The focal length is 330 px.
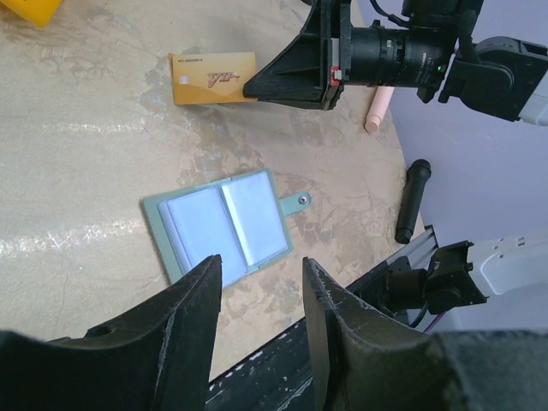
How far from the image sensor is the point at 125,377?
5.2 centimetres

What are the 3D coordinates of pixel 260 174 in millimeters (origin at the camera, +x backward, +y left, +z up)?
(-375, 21, 38)

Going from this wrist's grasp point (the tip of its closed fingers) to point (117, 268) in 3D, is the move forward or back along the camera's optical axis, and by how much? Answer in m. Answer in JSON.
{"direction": "forward", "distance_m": 0.114}

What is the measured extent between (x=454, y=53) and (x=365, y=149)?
0.312 meters

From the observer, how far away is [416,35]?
1.063 feet

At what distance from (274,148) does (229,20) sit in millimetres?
175

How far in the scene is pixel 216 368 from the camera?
30.6 centimetres

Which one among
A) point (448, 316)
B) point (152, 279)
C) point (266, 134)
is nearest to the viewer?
point (152, 279)

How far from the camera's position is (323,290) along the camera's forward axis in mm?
101

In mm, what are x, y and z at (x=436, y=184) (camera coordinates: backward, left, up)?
(-763, -360, 55)

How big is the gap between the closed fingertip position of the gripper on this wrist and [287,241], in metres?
0.245

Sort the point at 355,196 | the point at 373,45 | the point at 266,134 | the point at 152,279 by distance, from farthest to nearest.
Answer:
the point at 355,196 > the point at 266,134 > the point at 373,45 > the point at 152,279

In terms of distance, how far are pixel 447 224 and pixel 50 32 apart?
780mm

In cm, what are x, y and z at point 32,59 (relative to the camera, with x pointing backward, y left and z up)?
(-25.0, 18.7, 11.3)

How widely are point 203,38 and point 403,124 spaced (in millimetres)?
552

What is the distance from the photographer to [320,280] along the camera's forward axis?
0.362ft

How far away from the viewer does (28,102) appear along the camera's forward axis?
0.242 meters

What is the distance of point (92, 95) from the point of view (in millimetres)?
277

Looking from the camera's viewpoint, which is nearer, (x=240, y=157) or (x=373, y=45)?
(x=373, y=45)

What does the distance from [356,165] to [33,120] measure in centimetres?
47.1

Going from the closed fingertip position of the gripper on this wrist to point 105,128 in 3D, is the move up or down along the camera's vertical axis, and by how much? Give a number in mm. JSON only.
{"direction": "up", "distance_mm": 91}

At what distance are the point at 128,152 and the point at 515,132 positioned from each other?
70.5 cm

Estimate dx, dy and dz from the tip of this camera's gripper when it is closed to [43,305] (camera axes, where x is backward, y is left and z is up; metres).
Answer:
(-0.074, 0.151, -0.041)

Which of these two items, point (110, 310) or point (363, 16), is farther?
point (363, 16)

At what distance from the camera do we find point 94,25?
292mm

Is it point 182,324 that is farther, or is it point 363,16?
point 363,16

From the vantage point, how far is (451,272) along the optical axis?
1.498 feet
